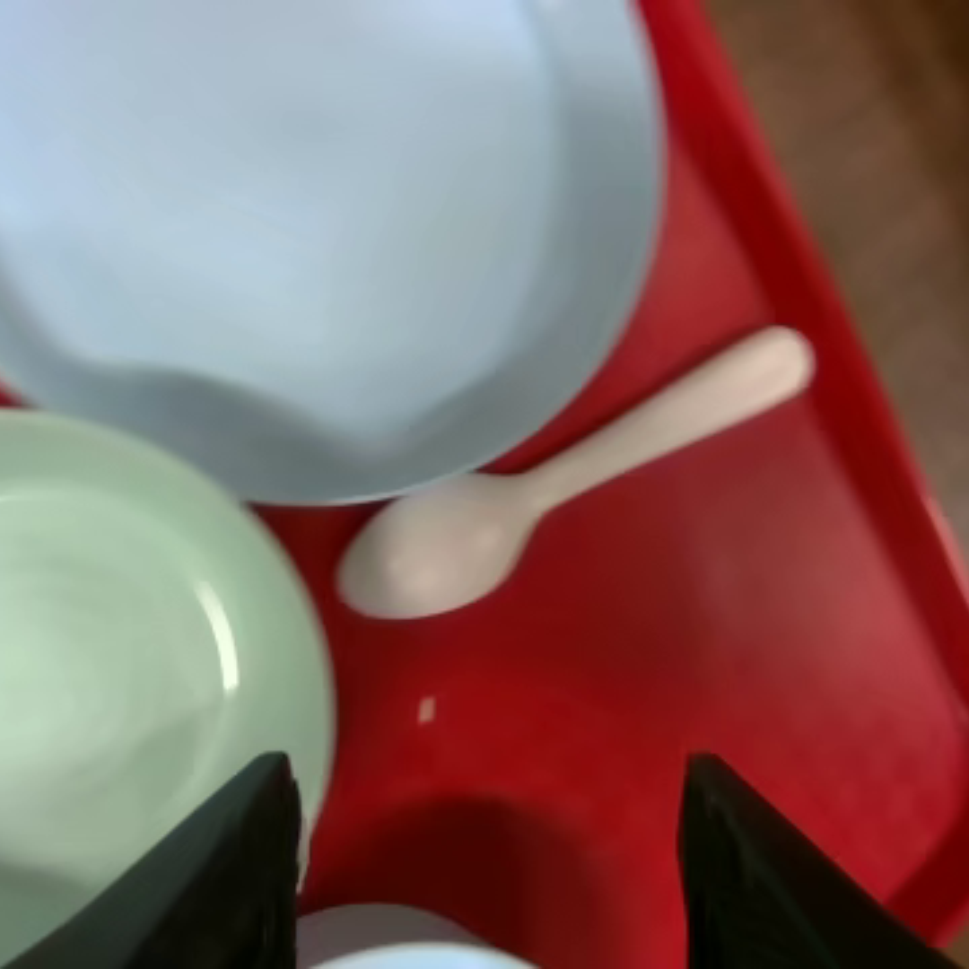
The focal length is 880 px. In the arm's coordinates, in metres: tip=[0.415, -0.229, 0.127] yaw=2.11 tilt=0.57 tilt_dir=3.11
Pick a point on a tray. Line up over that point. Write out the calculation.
Tray: at (730, 617)
Going straight down, the gripper lands at: (318, 628)
Error right in the image ≈ 0.126 m
Error up in the image ≈ -0.002 m
Image right, in the arm's axes = (cos(yaw), sin(yaw)) = (cos(2.11), sin(2.11)) = (-0.513, 0.858)
Image up, in the arm's axes = (-sin(yaw), cos(yaw)) = (-0.858, -0.513)
Move = error right × image right + error up × image up = 0.126 × (-0.513, 0.858) + (-0.002) × (-0.858, -0.513) = (-0.063, 0.109) m
Goal = tip + move = (0.415, -0.229) + (-0.063, 0.109) = (0.352, -0.120) m
Length of the move = √((-0.063)² + 0.109²) = 0.126 m
Lined up already (within 0.02 m)? 0.126 ≥ 0.02, so no
